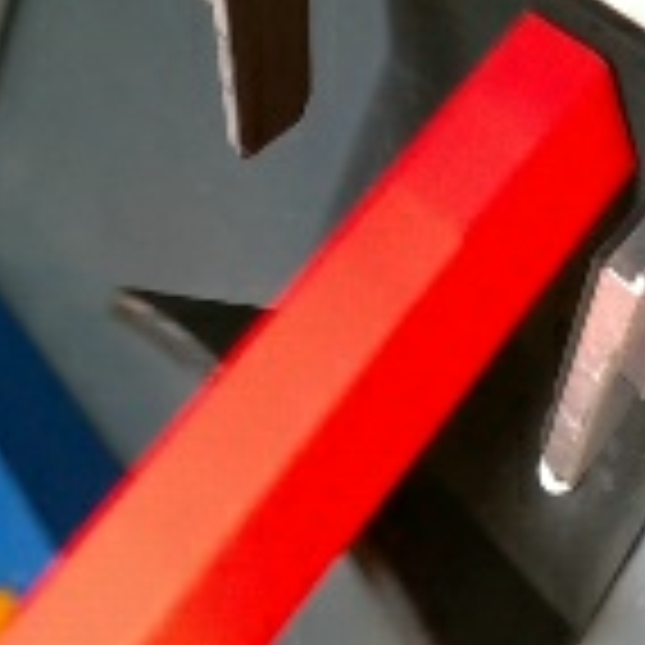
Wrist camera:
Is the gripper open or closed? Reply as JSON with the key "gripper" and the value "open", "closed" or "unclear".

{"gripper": "open"}

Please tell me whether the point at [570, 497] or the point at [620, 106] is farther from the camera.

point at [570, 497]

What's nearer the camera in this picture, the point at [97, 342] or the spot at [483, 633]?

spot at [483, 633]

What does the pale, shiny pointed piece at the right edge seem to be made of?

It seems to be made of metal.

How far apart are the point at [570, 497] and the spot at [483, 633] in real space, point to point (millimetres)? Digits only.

44

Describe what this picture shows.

A long red bar with flat sides runs diagonally across a blurry close-up, with dark and silvery pointed pieces around it, a grey surface behind and something blue at the left.

